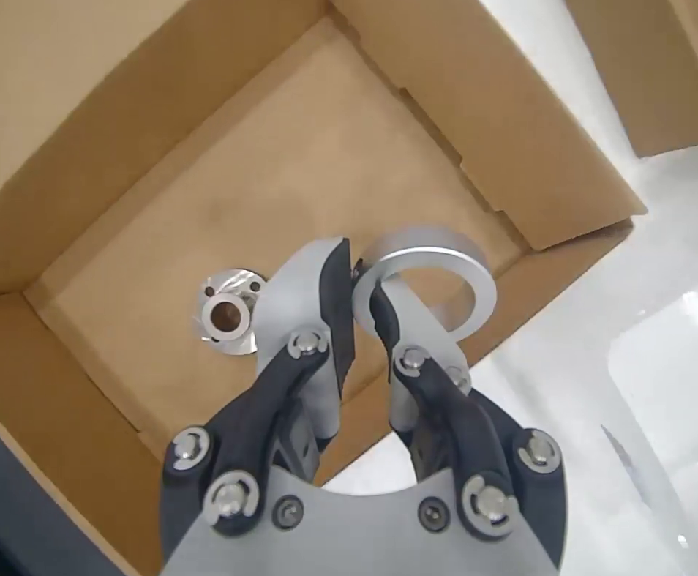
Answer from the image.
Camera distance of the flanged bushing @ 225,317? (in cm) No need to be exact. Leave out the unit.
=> 22
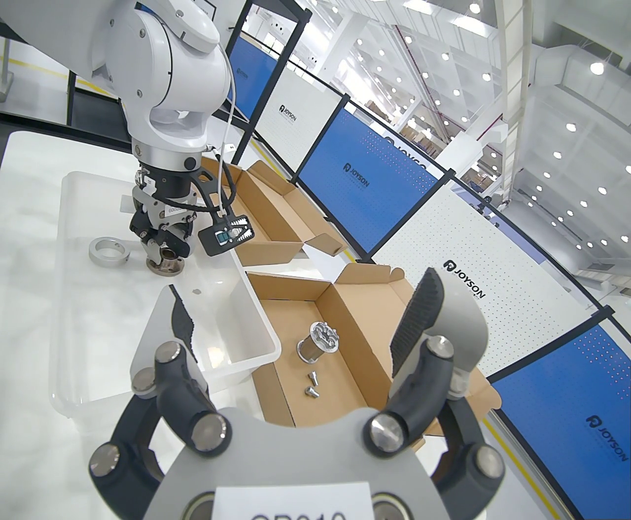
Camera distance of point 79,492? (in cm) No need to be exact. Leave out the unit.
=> 16
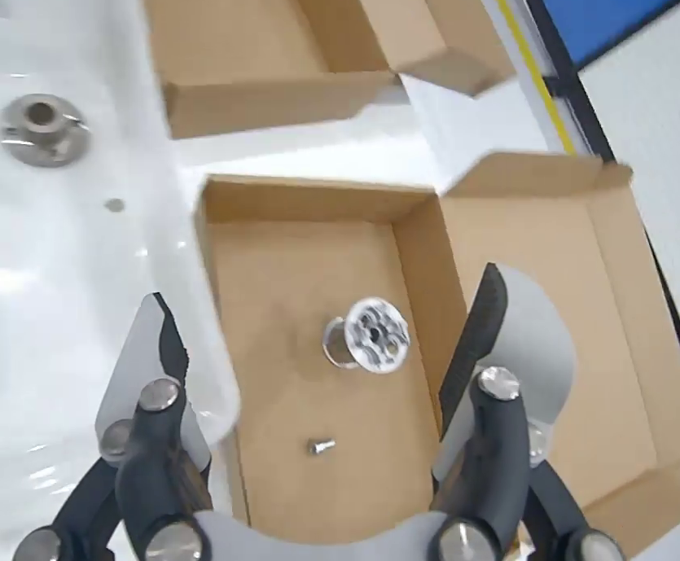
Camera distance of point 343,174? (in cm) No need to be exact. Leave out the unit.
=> 39
